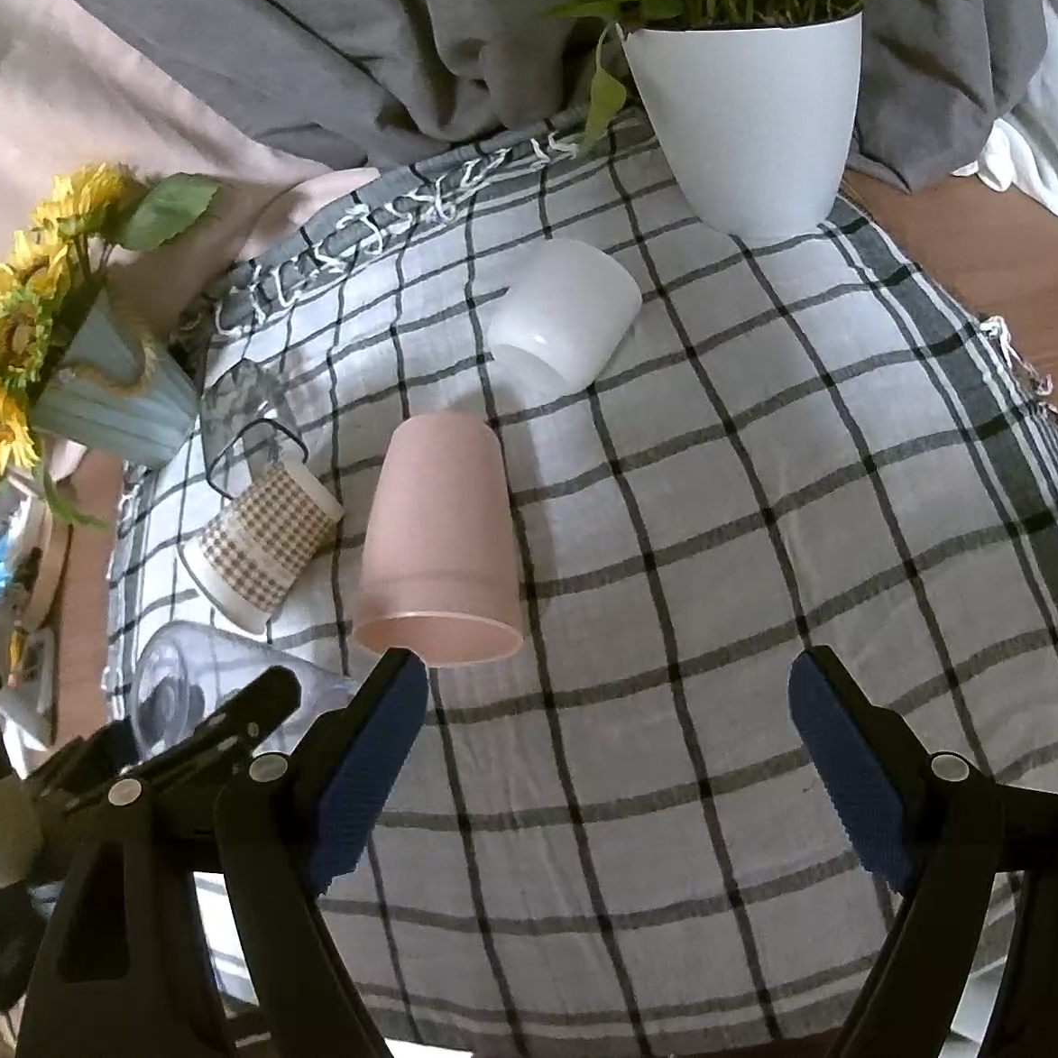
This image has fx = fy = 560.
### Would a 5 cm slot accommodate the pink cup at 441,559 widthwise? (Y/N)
N

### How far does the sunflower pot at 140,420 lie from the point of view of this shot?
35.5 cm

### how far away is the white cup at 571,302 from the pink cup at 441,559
13.9 cm

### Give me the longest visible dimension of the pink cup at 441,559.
11.9 cm

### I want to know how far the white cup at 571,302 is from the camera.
26.0 cm

